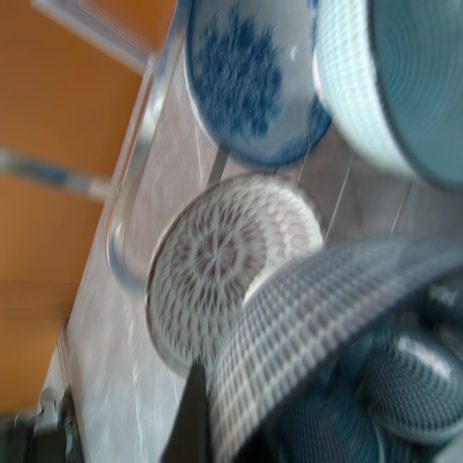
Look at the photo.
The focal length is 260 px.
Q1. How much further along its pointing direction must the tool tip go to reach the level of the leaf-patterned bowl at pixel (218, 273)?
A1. 8.9 centimetres

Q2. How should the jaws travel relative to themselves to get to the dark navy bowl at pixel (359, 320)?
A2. 2.6 centimetres right, then 5.0 centimetres up, then 2.5 centimetres back

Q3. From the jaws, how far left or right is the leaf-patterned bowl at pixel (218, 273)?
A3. 0.3 centimetres left

